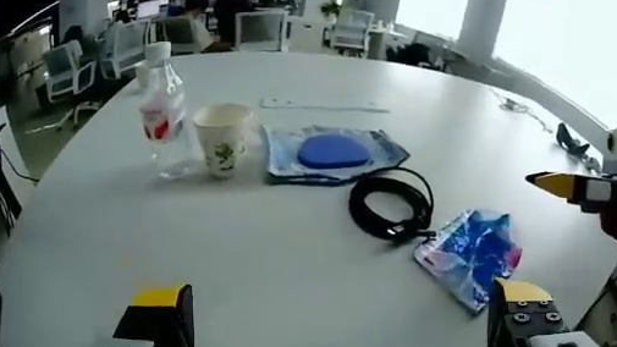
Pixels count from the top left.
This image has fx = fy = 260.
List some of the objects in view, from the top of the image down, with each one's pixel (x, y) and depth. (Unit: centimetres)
1. white office chair: [351, 17], 281.9 cm
2. white office chair: [265, 29], 193.4 cm
3. white office chair: [177, 31], 179.0 cm
4. white office chair: [347, 38], 297.6 cm
5. white paper cup: [141, 69], 48.5 cm
6. clear plastic bottle: [163, 108], 24.2 cm
7. white paper cup: [221, 128], 27.5 cm
8. blue oval object: [320, 150], 38.4 cm
9. black coiled cable: [370, 222], 28.9 cm
10. blue snack bag: [464, 253], 26.0 cm

